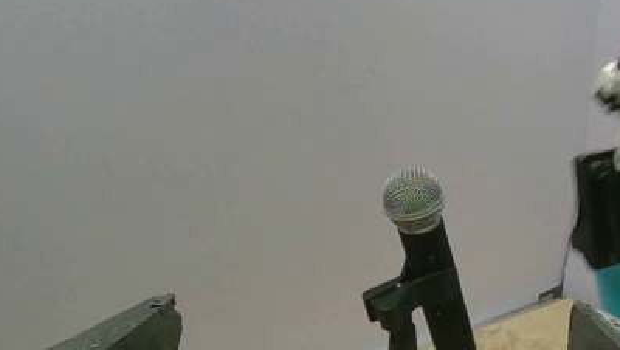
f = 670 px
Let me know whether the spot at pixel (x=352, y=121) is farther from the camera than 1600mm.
No.
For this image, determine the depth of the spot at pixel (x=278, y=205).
Depth: 873mm.
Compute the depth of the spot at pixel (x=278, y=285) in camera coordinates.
About 906mm.
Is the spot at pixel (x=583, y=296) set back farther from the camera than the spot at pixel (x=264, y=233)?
Yes.
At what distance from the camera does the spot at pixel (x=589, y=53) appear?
Estimated at 1040mm.
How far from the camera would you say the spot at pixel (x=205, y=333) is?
It's 877mm away.
